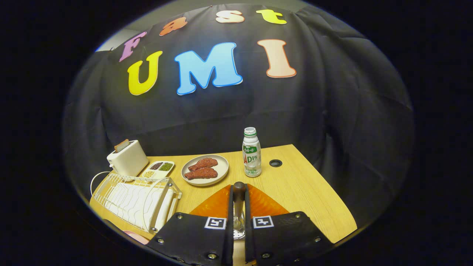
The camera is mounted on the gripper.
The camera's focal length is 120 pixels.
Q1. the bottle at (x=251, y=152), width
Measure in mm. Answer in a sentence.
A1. Edge to edge, the bottle at (x=251, y=152) spans 59 millimetres.

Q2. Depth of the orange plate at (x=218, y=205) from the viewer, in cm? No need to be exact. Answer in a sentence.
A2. The camera is separated from the orange plate at (x=218, y=205) by 9 centimetres.

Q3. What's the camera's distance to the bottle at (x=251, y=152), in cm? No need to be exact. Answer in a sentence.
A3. Along the camera's viewing axis, the bottle at (x=251, y=152) is 38 centimetres out.

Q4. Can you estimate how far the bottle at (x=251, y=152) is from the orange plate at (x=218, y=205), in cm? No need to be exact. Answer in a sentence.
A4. The direct distance between the orange plate at (x=218, y=205) and the bottle at (x=251, y=152) works out to 30 centimetres.

